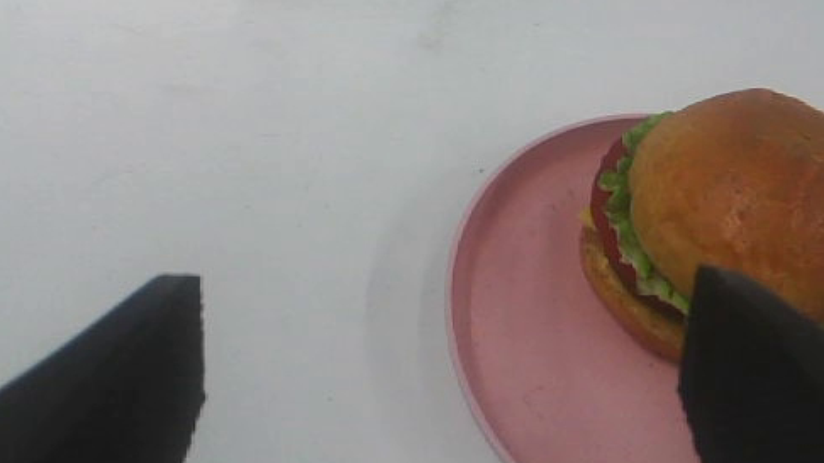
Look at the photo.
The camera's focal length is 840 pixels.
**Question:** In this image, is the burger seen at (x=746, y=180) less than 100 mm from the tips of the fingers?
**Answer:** no

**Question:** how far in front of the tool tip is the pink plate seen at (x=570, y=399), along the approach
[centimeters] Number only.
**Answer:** 18.9

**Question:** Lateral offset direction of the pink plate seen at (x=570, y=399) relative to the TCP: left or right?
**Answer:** right

